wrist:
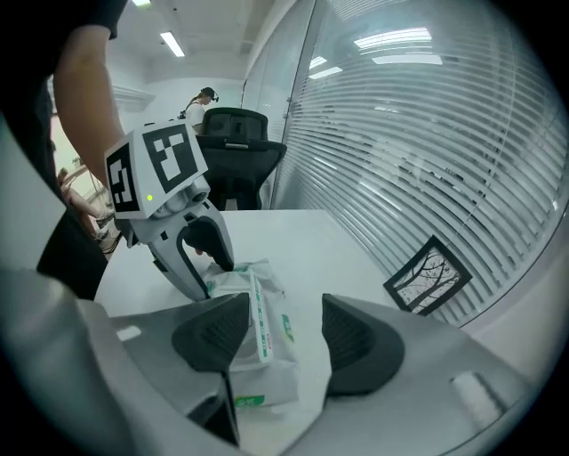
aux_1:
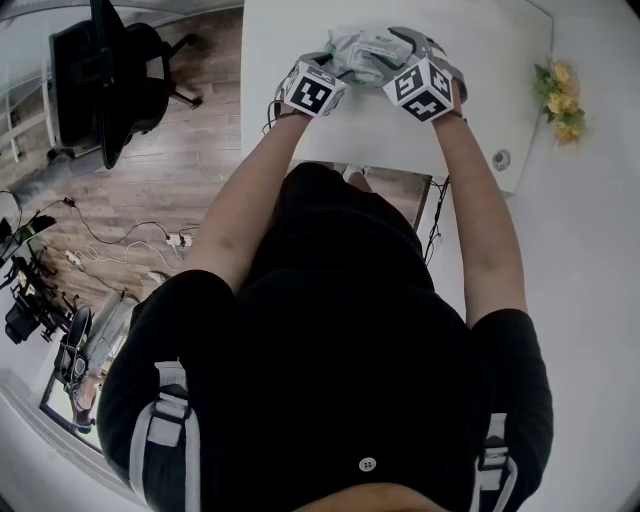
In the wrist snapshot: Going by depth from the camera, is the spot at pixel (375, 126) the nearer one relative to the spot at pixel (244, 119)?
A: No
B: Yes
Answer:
B: Yes
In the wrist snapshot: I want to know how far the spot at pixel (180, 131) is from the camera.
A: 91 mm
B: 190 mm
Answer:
A: 91 mm
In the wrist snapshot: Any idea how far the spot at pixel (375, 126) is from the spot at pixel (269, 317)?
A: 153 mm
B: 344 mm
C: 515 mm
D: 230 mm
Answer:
C: 515 mm
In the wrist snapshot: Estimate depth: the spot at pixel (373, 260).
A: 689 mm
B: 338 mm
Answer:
B: 338 mm
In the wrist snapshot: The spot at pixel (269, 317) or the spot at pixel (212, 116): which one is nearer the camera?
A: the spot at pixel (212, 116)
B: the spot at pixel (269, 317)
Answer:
B: the spot at pixel (269, 317)
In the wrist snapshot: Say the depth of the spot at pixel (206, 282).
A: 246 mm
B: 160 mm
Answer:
B: 160 mm
